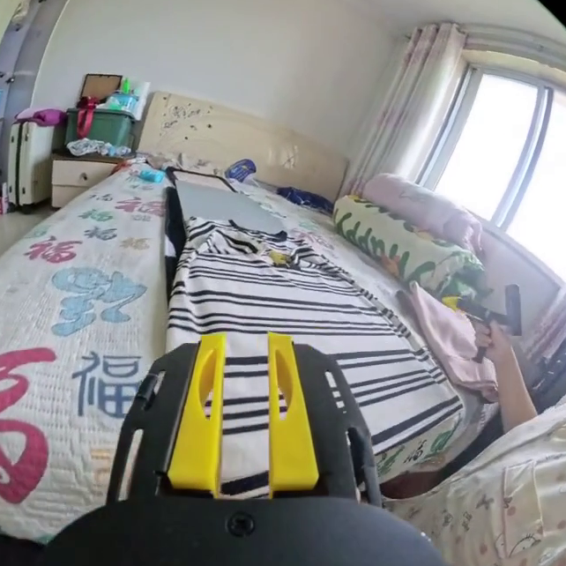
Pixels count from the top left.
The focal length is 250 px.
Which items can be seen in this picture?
Bed, striped top, rolled bedding, pink cloth, curtains, window, nightstand, green container, suitcase, gripper

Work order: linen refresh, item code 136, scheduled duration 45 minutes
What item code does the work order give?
136

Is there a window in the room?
Yes, there is a window on the right.

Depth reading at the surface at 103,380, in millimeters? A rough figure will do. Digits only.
272

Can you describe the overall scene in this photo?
A bedroom is seen from behind a black gripper with yellow fingers, with a striped top spread out on a bed. Rolled-up bedding lies near a bright window, and a person's arm reaches in from the right. A nightstand with a green container on it and a pale suitcase stand on the left.

